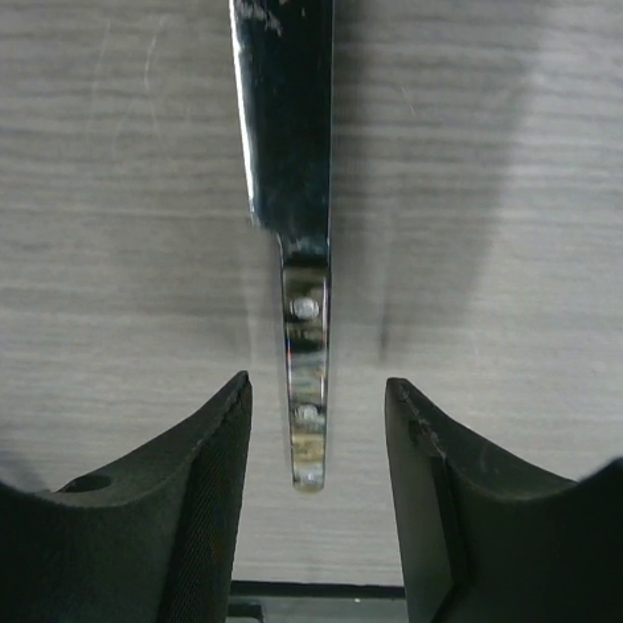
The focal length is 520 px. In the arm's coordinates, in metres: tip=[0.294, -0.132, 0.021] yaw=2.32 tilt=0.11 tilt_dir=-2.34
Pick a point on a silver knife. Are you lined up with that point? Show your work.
Silver knife: at (282, 36)
Spot straight below the gripper: (323, 381)
Gap right in the image ≈ -0.005 m
Gap up in the image ≈ 0.091 m
Image right, in the arm's axes = (cos(yaw), sin(yaw)) = (cos(2.32), sin(2.32)) = (-0.681, 0.732)
Image up, in the arm's axes = (-sin(yaw), cos(yaw)) = (-0.732, -0.681)
Move = gap right × image right + gap up × image up = -0.005 × (-0.681, 0.732) + 0.091 × (-0.732, -0.681) = (-0.063, -0.066) m
Target = tip + move = (0.294, -0.132) + (-0.063, -0.066) = (0.231, -0.198) m
Length of the move = √((-0.063)² + (-0.066)²) = 0.091 m
Lined up (within 0.02 m)? 0.091 ≥ 0.02, so no
